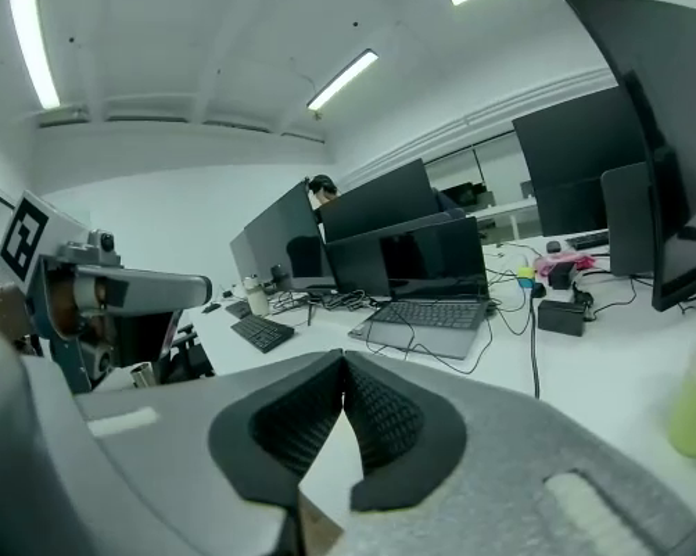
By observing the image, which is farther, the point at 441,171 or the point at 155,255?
the point at 441,171

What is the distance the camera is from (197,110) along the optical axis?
1977mm

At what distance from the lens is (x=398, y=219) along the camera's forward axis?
806 mm

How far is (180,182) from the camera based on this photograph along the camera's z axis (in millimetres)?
2160

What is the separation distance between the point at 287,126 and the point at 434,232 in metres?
3.795

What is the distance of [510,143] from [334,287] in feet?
10.549

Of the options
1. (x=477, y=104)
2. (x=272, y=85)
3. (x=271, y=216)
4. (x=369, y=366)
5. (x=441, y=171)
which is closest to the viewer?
(x=369, y=366)

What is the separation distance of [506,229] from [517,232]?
0.370 m

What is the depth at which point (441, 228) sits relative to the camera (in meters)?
0.506

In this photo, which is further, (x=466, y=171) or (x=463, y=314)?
(x=466, y=171)

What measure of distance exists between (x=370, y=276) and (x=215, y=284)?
8.106ft

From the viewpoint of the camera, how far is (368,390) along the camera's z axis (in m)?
0.087

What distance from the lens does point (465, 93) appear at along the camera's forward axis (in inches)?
72.70

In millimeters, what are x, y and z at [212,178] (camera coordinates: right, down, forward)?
(-1928, -1367, 2447)

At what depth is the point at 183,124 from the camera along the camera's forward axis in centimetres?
209.7

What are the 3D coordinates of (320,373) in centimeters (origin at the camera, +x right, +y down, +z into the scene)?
(-1.2, 4.2, 8.9)

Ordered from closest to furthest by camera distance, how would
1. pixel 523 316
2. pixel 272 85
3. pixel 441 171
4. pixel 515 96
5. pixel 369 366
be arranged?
pixel 369 366 → pixel 523 316 → pixel 515 96 → pixel 272 85 → pixel 441 171

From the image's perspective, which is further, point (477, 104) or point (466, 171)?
point (466, 171)

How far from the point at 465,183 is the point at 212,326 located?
10.534 feet

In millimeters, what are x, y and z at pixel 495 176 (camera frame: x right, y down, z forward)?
(2116, -1376, 2403)

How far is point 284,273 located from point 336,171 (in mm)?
3661

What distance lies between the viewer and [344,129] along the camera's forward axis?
3.264 meters

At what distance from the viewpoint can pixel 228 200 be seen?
2599mm
